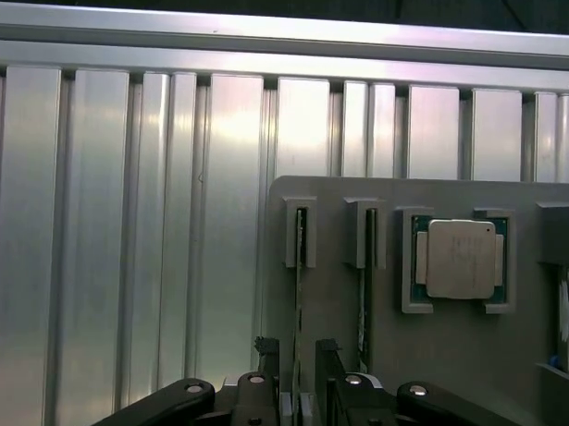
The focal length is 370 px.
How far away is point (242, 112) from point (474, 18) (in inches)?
48.56

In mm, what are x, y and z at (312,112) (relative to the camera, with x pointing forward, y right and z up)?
(218, 17, 60)

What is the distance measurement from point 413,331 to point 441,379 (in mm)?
33

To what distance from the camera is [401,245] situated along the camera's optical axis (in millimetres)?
204

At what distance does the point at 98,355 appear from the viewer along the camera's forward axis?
0.208 m

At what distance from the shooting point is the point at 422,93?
0.222 meters

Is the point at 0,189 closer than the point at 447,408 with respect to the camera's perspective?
No

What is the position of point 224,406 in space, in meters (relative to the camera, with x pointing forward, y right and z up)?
(0.099, -0.017, -0.053)

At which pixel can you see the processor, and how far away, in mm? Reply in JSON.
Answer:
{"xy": [461, 258], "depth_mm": 198}

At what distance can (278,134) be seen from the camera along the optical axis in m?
0.217

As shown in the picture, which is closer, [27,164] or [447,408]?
[447,408]

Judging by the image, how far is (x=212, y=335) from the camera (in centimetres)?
21.1

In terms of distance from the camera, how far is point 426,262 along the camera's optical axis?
19.9 centimetres

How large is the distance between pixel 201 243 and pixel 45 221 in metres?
0.091

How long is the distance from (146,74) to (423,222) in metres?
0.181

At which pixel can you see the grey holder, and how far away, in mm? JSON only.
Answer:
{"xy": [332, 293], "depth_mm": 207}

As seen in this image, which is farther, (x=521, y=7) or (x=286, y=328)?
(x=521, y=7)

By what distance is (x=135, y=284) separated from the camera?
0.691 ft

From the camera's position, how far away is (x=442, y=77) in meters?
0.223
